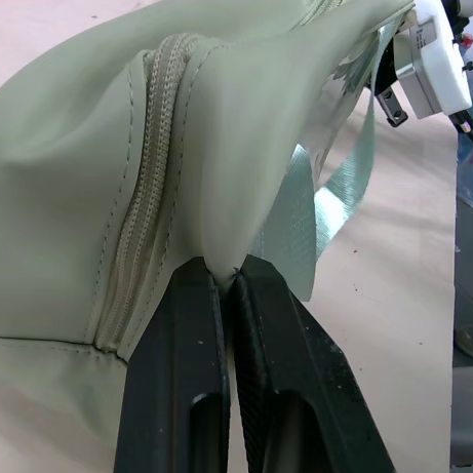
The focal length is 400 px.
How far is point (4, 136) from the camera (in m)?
0.10
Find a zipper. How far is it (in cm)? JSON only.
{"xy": [165, 64], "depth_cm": 8.8}
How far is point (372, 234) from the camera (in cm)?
29.6
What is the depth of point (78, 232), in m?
0.10
